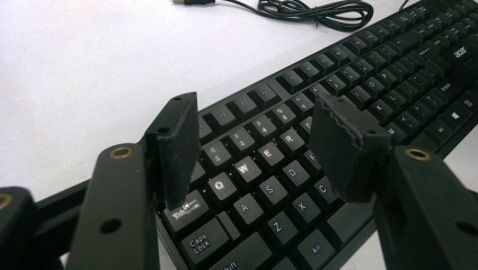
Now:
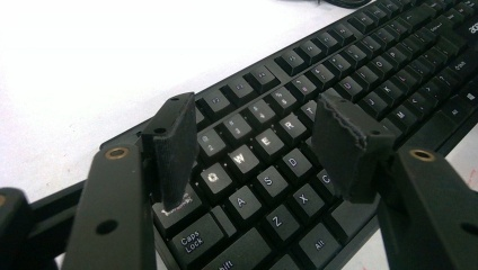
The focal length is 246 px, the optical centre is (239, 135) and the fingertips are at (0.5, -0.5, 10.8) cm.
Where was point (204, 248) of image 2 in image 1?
[211, 249]
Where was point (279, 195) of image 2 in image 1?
[279, 202]
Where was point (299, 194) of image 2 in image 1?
[297, 202]
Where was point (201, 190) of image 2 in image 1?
[208, 197]
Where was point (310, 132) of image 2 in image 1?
[308, 145]
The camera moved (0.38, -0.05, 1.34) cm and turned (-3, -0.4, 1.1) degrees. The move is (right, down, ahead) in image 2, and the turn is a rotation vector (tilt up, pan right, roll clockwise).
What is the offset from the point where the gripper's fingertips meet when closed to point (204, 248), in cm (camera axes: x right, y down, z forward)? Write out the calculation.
Match in image 1: (211, 249)
Lens distortion: small, but the parallax is too slight for a reliable depth
Depth by eye ≈ 11.5 cm
Right of the camera = (x - centre x) × depth / focal length = (204 - 239) × 11.5 / 246 = -1.6 cm
Down from the camera = (y - centre y) × depth / focal length = (248 - 135) × 11.5 / 246 = 5.3 cm
From the fingertips = (right, down, depth) - fingertips = (-1.6, 5.3, 11.5) - (0.5, -0.5, 10.8) = (-2.1, 5.8, 0.7) cm
If I closed now, would that point be between the fingertips? no
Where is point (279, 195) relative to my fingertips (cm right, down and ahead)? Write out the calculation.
Match in image 1: (279, 202)
Lens distortion: small
Corrected for the turn = (279, 202) rotated by (3, 0.4, -1.1) degrees = (281, 188)
Parallax in y = 188 - 195 = -7 px, too small to triangulate
Depth by eye ≈ 13.0 cm
Right of the camera = (x - centre x) × depth / focal length = (279 - 239) × 13.0 / 246 = 2.1 cm
Down from the camera = (y - centre y) × depth / focal length = (195 - 135) × 13.0 / 246 = 3.2 cm
From the fingertips = (right, down, depth) - fingertips = (2.1, 3.2, 13.0) - (0.5, -0.5, 10.8) = (1.6, 3.7, 2.2) cm
If I closed now, would that point be between the fingertips? no
